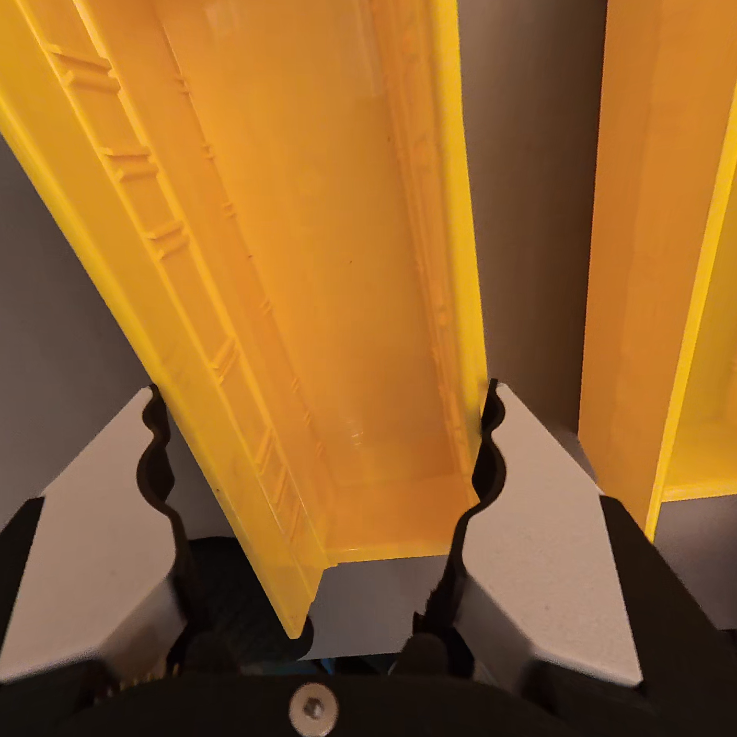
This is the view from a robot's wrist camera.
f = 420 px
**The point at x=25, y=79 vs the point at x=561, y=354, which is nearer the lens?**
point at x=25, y=79

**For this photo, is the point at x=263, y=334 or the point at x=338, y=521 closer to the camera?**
point at x=263, y=334

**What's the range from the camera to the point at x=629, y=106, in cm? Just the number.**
17.9

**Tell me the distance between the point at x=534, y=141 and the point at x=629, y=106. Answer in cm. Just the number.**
4.2

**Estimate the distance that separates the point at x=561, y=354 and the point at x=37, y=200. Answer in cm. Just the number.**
30.2

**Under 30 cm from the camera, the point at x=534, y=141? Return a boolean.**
true

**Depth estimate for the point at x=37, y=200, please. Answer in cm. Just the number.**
21.9

